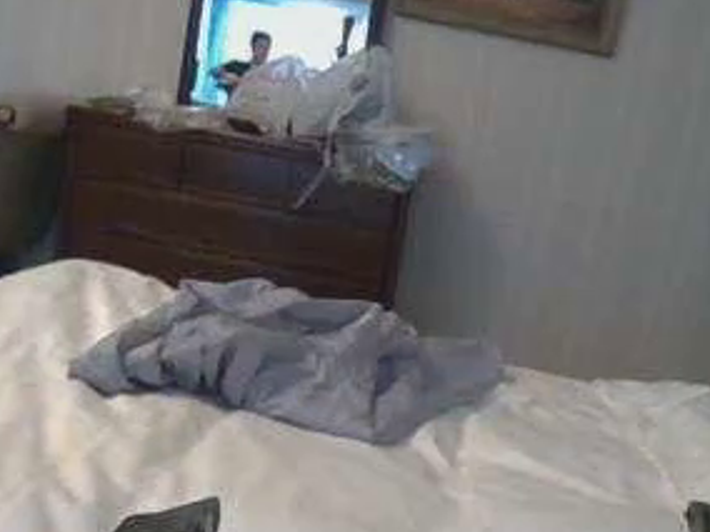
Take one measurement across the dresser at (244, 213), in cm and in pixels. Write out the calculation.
Real size ≈ 112.6 cm
Endpoints: (66, 185), (401, 239)
Size in pixels = √((401 − 66)² + (239 − 185)²) = 339 px
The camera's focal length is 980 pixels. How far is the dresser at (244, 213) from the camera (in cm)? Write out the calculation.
Depth = focal length × real size / size in pixels = 980 × 112.6 / 339 = 325.5 cm
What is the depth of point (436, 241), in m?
3.705
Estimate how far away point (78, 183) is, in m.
3.230
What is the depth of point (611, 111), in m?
3.598
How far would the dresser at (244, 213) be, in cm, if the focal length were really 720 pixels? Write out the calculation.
Depth = focal length × real size / size in pixels = 720 × 112.6 / 339 = 239.2 cm
